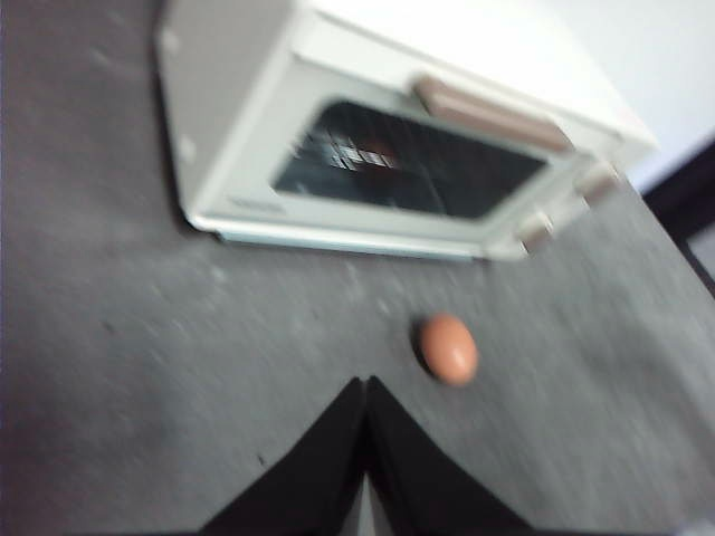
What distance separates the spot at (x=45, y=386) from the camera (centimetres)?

27.1

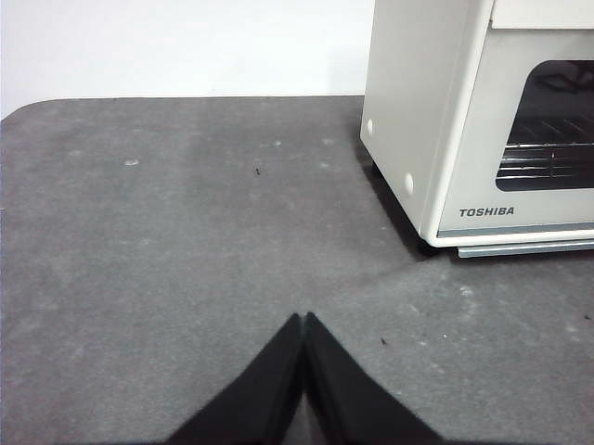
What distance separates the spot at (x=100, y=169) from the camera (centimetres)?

46.3

